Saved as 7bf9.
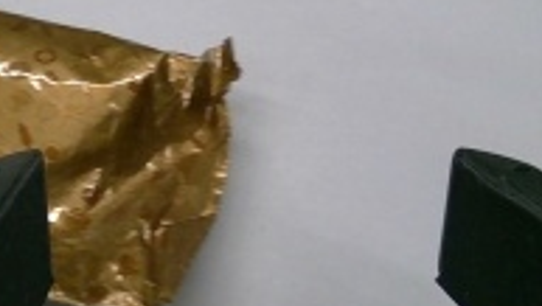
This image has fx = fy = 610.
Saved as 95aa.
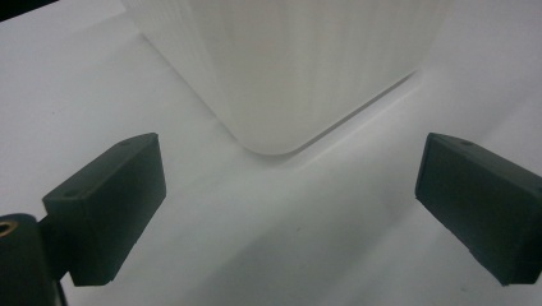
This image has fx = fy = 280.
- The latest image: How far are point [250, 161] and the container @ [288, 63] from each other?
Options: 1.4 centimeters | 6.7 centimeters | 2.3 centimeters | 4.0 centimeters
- 6.7 centimeters
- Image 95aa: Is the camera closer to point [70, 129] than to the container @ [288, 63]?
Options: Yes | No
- No
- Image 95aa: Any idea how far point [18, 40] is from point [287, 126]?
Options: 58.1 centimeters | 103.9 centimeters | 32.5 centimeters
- 32.5 centimeters
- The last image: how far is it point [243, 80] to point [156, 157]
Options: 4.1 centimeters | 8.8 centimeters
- 4.1 centimeters
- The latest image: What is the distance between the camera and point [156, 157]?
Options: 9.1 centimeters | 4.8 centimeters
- 9.1 centimeters
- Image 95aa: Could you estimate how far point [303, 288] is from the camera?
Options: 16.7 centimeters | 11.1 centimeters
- 11.1 centimeters
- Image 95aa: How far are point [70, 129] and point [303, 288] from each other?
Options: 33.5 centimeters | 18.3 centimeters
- 18.3 centimeters
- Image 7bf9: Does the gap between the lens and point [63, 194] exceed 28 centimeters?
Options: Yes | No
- No
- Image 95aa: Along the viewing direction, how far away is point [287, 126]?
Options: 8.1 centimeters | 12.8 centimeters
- 12.8 centimeters
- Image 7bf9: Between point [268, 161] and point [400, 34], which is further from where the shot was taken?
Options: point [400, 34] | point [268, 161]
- point [400, 34]
